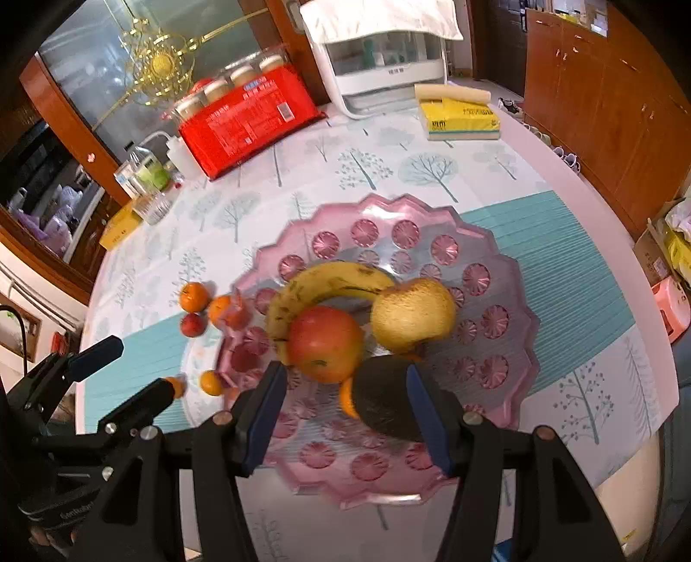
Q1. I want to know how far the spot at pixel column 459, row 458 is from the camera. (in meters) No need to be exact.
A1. I'd estimate 0.06 m.

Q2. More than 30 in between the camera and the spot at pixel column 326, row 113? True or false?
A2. False.

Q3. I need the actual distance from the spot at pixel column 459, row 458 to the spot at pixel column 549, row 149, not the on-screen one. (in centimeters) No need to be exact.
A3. 54 cm or so.

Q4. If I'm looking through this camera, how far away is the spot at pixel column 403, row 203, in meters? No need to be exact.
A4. It's roughly 0.25 m from the lens.

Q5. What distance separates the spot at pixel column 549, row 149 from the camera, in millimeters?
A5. It's roughly 323 mm from the lens.

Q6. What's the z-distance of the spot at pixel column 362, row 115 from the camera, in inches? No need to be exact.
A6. The depth is 18 in.

